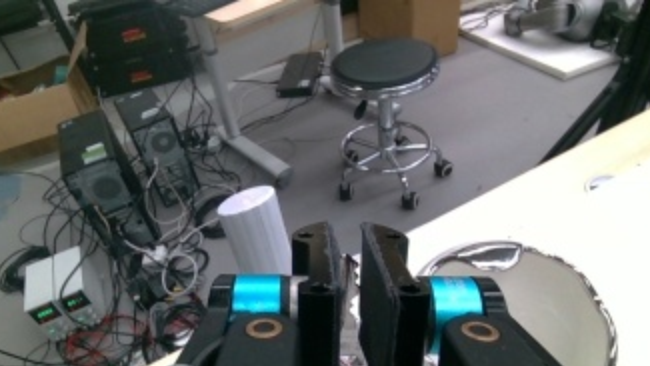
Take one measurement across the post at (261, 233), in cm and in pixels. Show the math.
Real span ≈ 2.0 cm
Opposite edges: (230, 243), (285, 226)
Span in the image = sqrt((285 - 230)^2 + (243 - 226)^2) = 58 px
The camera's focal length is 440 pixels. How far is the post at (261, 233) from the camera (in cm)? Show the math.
Distance = focal length * real span / span in the image = 440 * 2.0 / 58 = 15.2 cm
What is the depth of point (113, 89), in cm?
245.0
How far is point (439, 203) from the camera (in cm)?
147.1
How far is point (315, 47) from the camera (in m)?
1.865
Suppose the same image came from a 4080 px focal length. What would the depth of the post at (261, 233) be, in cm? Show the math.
Distance = focal length * real span / span in the image = 4080 * 2.0 / 58 = 140.7 cm
